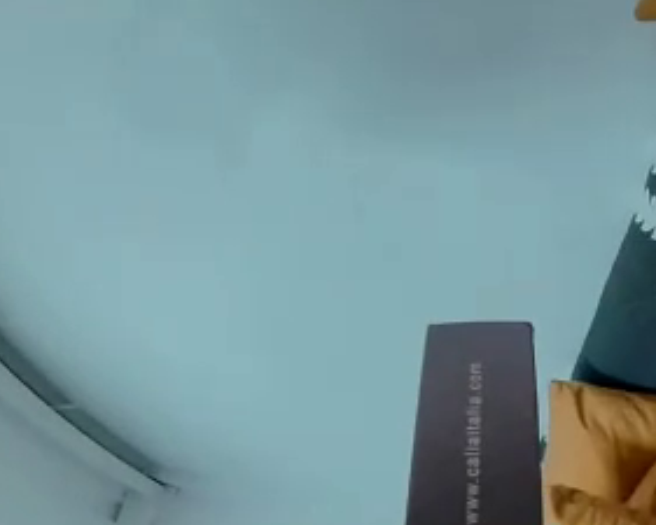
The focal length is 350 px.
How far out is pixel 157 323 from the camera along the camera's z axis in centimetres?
92.2

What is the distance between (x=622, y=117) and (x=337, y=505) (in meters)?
1.955

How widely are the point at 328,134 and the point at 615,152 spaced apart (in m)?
0.347

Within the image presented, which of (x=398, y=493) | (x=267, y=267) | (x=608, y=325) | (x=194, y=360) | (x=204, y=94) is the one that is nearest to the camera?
(x=608, y=325)

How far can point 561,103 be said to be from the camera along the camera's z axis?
1.071 feet

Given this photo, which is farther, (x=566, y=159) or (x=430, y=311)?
(x=430, y=311)

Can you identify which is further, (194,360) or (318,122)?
(194,360)

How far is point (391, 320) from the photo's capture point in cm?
63.0

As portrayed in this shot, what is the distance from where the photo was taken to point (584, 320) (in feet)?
1.492

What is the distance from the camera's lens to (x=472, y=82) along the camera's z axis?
1.186 feet

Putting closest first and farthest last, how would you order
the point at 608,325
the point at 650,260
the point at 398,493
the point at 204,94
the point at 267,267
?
the point at 650,260
the point at 608,325
the point at 204,94
the point at 267,267
the point at 398,493

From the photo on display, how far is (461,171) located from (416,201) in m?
0.074

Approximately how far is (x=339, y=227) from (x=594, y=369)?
475mm

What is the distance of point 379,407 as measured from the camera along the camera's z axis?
2.742ft

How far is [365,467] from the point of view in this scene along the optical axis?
114.1cm

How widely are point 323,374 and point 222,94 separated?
58.6 centimetres

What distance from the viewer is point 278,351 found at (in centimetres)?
81.9

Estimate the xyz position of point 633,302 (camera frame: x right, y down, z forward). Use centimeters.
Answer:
(39.2, 3.2, 34.7)

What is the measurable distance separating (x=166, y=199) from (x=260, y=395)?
1.936 feet

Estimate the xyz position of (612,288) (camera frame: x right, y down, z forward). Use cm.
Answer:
(38.5, 1.6, 38.4)

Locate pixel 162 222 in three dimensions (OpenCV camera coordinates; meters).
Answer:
(-0.301, -0.078, 0.690)

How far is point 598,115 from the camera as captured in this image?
12.22 inches

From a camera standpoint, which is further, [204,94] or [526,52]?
[204,94]
